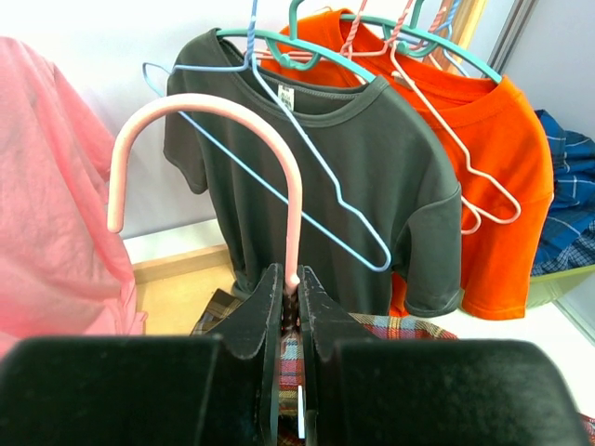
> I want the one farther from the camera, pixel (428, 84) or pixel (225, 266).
Pixel (225, 266).
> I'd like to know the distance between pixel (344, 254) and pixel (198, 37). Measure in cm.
~29.4 centimeters.
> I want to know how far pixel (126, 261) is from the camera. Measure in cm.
~61.9 centimeters.
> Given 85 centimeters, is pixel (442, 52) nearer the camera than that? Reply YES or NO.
YES.
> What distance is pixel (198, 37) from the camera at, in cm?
~38.7 centimeters.
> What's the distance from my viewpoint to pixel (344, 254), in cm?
~44.5 centimeters.
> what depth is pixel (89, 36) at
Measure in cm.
~49.3 centimeters.
